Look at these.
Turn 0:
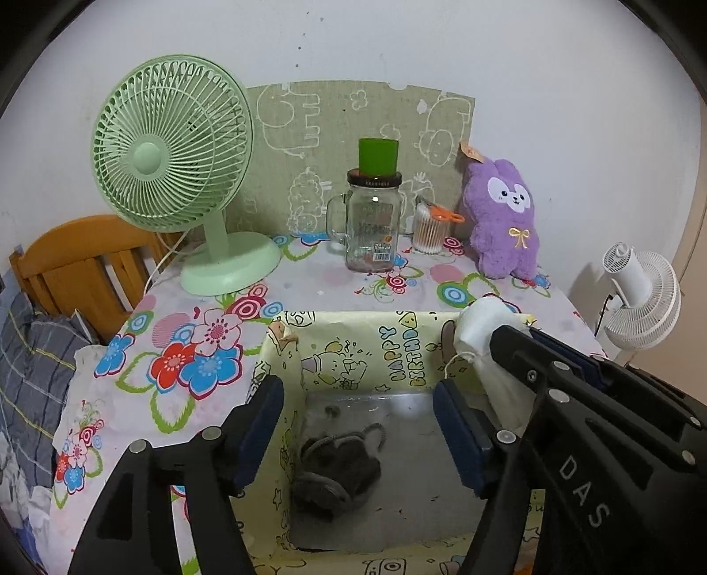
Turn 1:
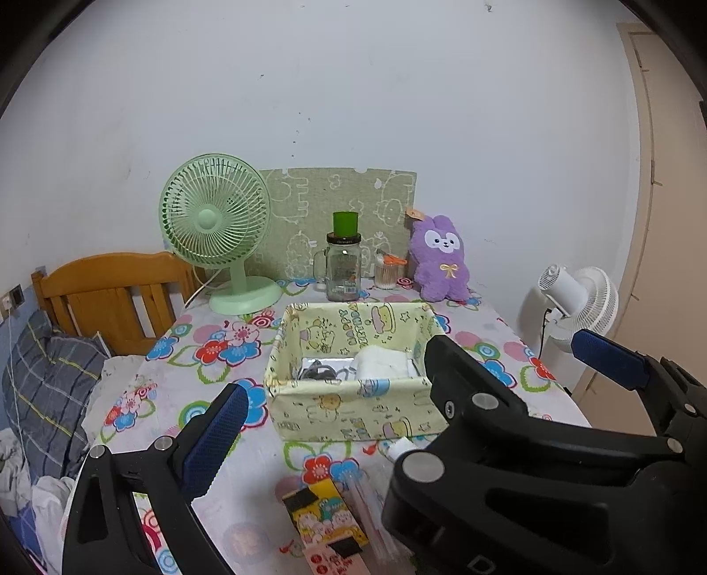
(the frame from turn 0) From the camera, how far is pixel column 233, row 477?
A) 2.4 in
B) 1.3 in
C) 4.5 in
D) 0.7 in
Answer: A)
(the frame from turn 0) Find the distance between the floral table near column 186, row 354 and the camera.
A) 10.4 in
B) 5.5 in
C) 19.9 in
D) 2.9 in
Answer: A)
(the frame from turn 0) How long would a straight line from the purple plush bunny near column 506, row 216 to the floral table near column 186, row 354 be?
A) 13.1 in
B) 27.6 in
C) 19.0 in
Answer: C)
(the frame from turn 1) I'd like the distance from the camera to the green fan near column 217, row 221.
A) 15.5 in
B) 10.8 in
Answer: A)
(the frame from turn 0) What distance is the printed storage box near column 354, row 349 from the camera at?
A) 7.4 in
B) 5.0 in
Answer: A)
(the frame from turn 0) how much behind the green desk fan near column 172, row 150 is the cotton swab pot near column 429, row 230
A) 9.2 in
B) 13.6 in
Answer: A)
